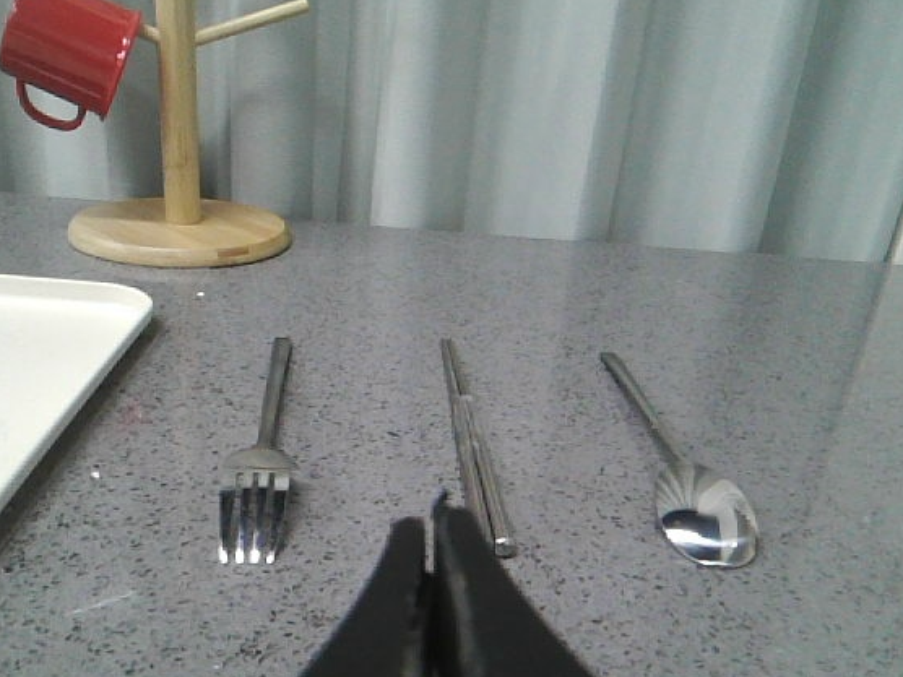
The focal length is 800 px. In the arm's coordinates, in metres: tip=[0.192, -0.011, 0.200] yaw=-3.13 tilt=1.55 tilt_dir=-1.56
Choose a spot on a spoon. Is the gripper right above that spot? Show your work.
Spoon: pixel (705, 515)
Where the gripper would land: below the image
Offset right in the image ≈ 0.106 m
Offset up in the image ≈ 0.157 m
Image right, in the arm's axes = (cos(yaw), sin(yaw)) = (cos(-3.13), sin(-3.13)) = (-1.000, -0.012)
Image up, in the arm's axes = (-sin(yaw), cos(yaw)) = (0.012, -1.000)
Move = offset right × image right + offset up × image up = 0.106 × (-1.000, -0.012) + 0.157 × (0.012, -1.000) = (-0.104, -0.158) m
Goal = tip + move = (0.192, -0.011) + (-0.104, -0.158) = (0.088, -0.169) m
Distance to move = √((-0.104)² + (-0.158)²) = 0.189 m
Lined up (within 0.02 m)? 0.189 ≥ 0.02, so no
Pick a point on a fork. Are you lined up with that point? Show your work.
Fork: pixel (254, 495)
Where the gripper would land: below the image
Offset right in the image ≈ -0.057 m
Offset up in the image ≈ 0.143 m
Image right, in the arm's axes = (cos(yaw), sin(yaw)) = (cos(-3.13), sin(-3.13)) = (-1.000, -0.012)
Image up, in the arm's axes = (-sin(yaw), cos(yaw)) = (0.012, -1.000)
Move = offset right × image right + offset up × image up = -0.057 × (-1.000, -0.012) + 0.143 × (0.012, -1.000) = (0.059, -0.142) m
Goal = tip + move = (0.192, -0.011) + (0.059, -0.142) = (0.251, -0.153) m
Distance to move = √(0.059² + (-0.142)²) = 0.154 m
Lined up (within 0.02 m)? 0.154 ≥ 0.02, so no
